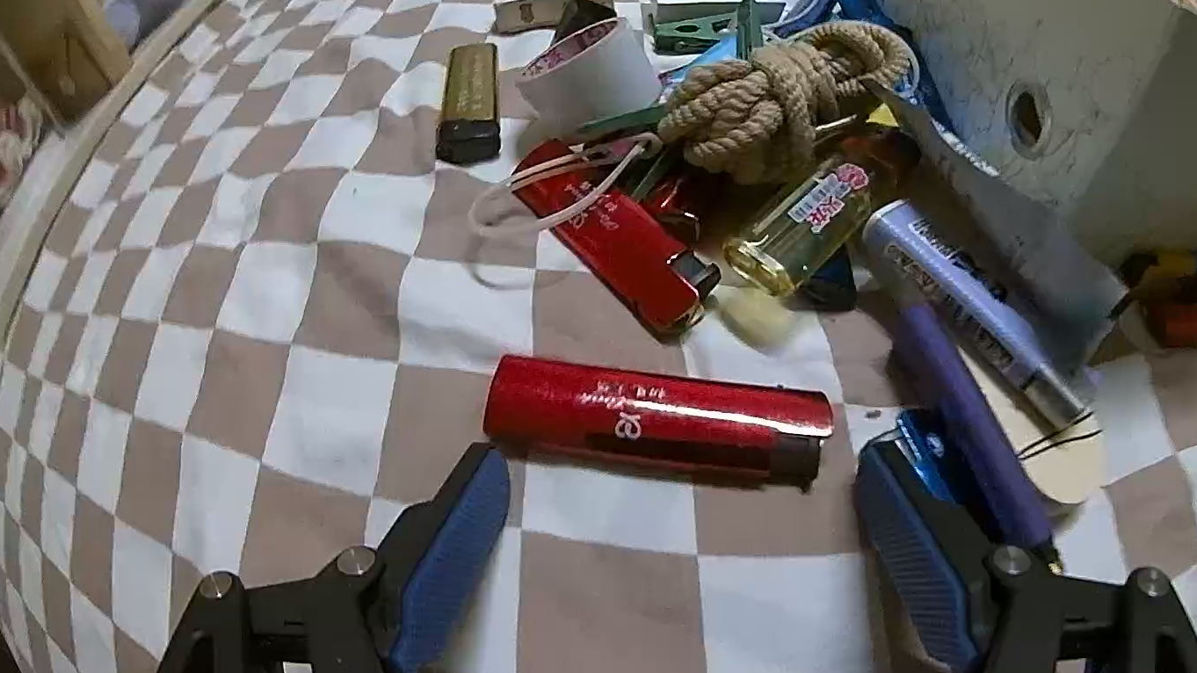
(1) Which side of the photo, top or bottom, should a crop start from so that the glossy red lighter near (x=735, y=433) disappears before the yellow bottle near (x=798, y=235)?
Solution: bottom
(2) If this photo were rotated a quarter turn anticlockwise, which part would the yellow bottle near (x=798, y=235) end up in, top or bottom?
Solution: top
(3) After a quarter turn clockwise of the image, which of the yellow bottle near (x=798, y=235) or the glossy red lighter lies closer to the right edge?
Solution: the yellow bottle
